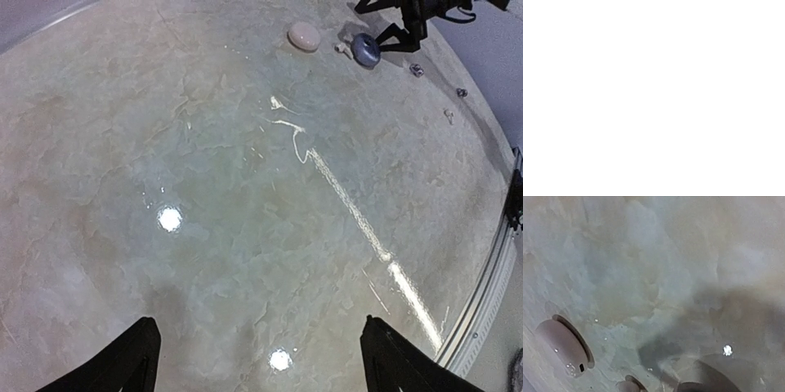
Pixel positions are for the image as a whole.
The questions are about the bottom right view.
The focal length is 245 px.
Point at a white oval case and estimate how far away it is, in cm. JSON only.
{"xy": [562, 347], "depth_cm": 16.0}
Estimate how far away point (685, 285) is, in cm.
7.9
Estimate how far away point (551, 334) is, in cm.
16.1
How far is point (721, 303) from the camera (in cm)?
7.3
